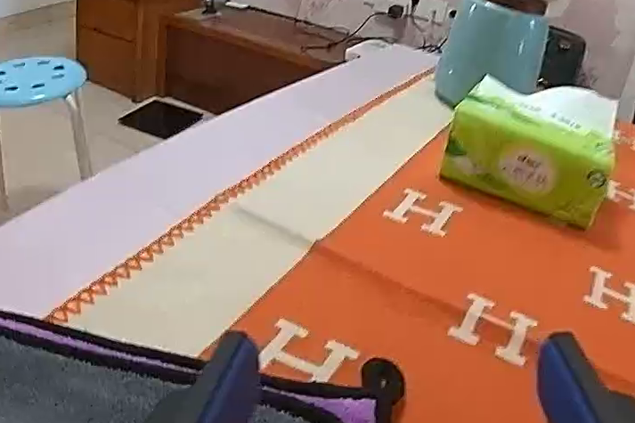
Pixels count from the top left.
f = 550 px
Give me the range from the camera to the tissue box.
40.9cm.
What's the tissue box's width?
13.1cm.
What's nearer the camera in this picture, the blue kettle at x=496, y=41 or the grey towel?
The grey towel.
